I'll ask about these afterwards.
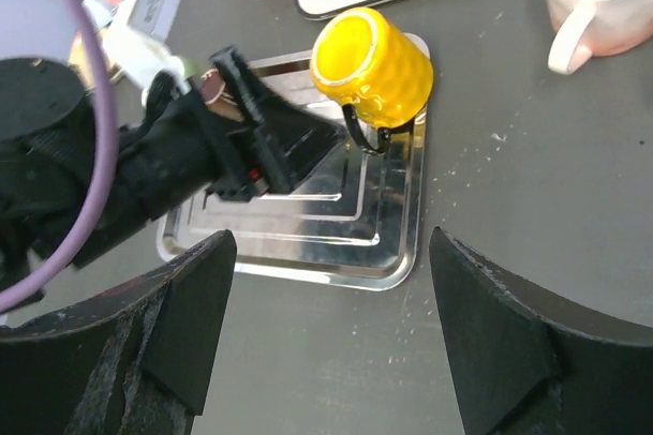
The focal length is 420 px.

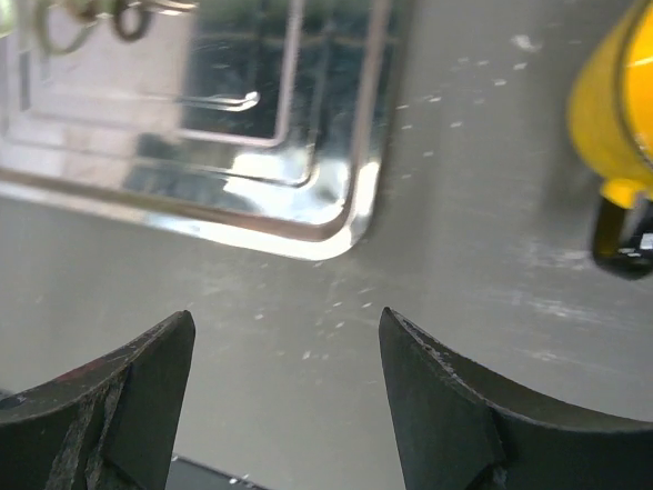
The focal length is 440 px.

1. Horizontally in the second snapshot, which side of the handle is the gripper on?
left
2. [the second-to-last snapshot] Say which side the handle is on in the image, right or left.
right
